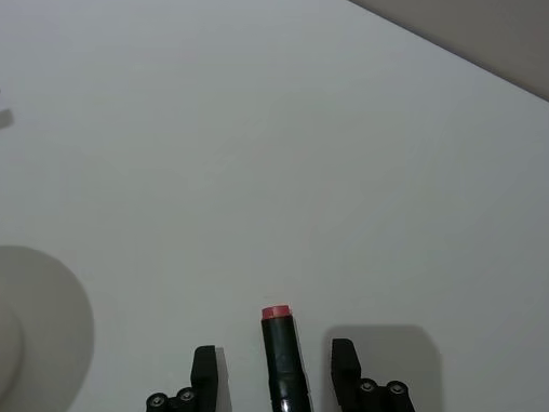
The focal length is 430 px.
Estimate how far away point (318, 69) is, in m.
0.24
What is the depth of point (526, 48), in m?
0.22
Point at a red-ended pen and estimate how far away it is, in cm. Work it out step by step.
Pixel: (284, 384)
Edge pixels: (269, 379), (305, 374)
Size in pixels = √((305 − 269)² + (379 − 374)²) = 36 px
True size ≈ 1.5 cm
Depth = focal length × true size / size in pixels = 430 × 1.5 / 36 = 17.9 cm
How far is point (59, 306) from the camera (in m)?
0.20
